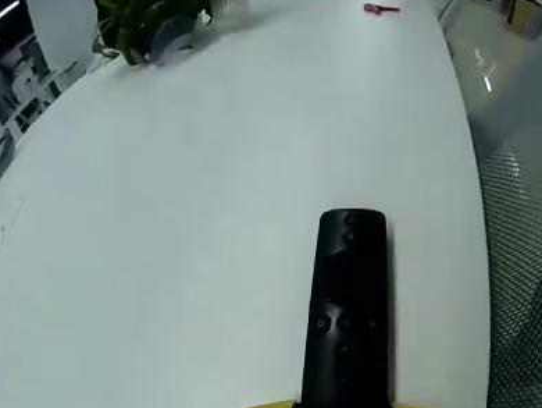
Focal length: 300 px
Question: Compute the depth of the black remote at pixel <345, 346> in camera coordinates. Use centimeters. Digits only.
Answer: 10.9

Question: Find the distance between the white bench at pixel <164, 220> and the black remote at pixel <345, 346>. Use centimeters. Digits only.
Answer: 15.9

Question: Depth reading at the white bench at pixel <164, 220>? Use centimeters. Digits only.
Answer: 21.3

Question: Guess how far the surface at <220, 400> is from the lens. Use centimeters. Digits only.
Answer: 12.2

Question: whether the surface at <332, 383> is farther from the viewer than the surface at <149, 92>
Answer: no

